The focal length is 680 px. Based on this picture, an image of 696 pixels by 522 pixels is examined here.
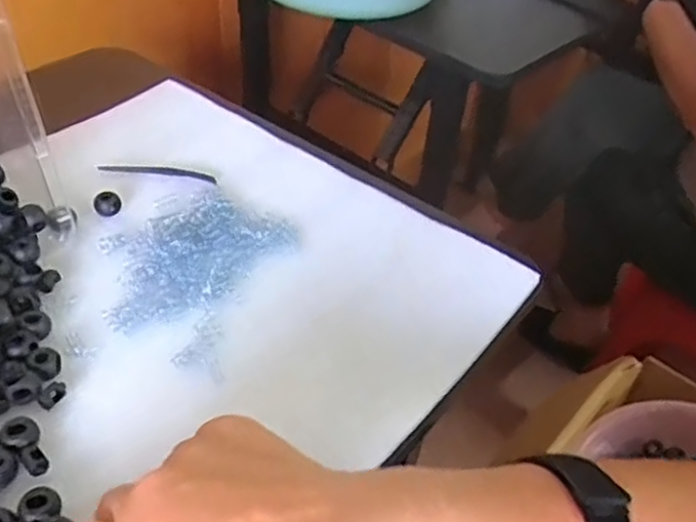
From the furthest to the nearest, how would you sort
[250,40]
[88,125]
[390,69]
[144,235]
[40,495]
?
[390,69] > [250,40] > [88,125] > [144,235] > [40,495]

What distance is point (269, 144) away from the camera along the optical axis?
0.533 meters

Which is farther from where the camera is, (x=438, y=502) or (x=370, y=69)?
(x=370, y=69)

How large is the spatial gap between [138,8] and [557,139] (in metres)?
0.764

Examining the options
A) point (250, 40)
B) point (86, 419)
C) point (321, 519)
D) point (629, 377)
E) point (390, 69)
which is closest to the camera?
point (321, 519)

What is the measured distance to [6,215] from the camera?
0.418 meters

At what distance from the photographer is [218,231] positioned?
0.458 metres

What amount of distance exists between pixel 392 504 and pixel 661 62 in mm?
751

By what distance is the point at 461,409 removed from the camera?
1101 mm

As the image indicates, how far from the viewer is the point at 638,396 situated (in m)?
0.665

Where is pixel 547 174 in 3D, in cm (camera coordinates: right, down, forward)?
(39.7, -17.1, 133.5)

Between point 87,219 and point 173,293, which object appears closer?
point 173,293

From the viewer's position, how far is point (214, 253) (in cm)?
44.4

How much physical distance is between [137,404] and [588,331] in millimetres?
1251

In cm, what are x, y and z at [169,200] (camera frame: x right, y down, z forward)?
(-12.7, -4.3, 48.2)

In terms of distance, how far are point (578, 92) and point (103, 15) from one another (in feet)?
2.734

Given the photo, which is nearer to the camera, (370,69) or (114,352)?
(114,352)

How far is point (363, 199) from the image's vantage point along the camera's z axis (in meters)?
0.495

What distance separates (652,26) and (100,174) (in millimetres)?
665

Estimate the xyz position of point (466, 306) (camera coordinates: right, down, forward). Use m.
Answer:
(0.076, 0.029, 0.429)

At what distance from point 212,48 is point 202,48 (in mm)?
16

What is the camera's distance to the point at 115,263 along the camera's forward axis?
43.3cm

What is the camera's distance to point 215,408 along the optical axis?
0.365 metres
